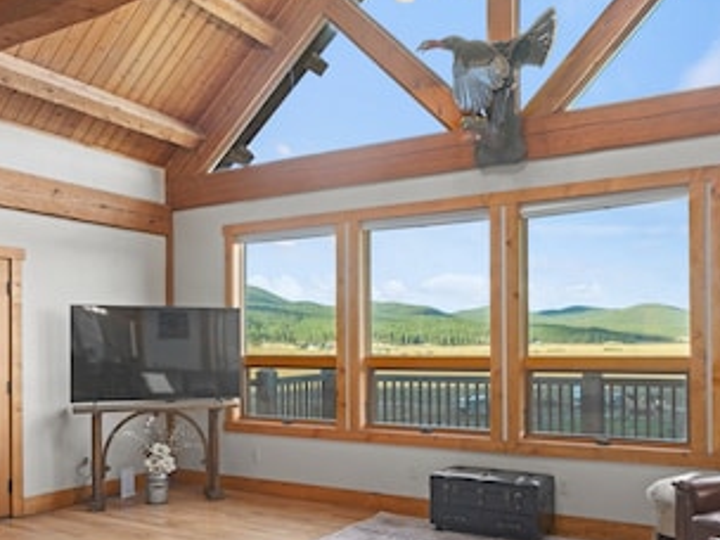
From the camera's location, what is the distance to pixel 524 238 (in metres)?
5.47

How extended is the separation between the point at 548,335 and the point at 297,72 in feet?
10.8

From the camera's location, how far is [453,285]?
5.76 m

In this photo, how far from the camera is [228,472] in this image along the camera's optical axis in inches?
255

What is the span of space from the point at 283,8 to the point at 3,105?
2.48 metres

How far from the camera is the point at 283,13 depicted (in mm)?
6584

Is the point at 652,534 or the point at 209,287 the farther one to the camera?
the point at 209,287

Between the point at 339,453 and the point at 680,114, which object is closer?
the point at 680,114

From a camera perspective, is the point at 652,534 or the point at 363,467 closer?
the point at 652,534

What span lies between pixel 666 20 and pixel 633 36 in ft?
0.73

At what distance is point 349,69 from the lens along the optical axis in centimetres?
637

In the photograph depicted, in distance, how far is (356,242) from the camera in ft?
20.0

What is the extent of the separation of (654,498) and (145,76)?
5210 millimetres

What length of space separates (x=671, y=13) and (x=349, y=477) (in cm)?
419

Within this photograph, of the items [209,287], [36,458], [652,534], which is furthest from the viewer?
[209,287]

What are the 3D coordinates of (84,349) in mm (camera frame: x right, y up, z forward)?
(-2199, -650, 5628)

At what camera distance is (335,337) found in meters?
6.18

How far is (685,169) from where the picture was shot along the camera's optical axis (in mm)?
4867

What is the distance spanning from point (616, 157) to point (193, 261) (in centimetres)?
395

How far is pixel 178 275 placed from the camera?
23.1 feet

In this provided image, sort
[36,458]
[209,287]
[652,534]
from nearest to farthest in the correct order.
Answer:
1. [652,534]
2. [36,458]
3. [209,287]

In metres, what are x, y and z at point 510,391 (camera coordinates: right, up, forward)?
(1.14, -0.94, 5.32)

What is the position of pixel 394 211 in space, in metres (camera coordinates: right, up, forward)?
(0.28, 0.45, 5.92)
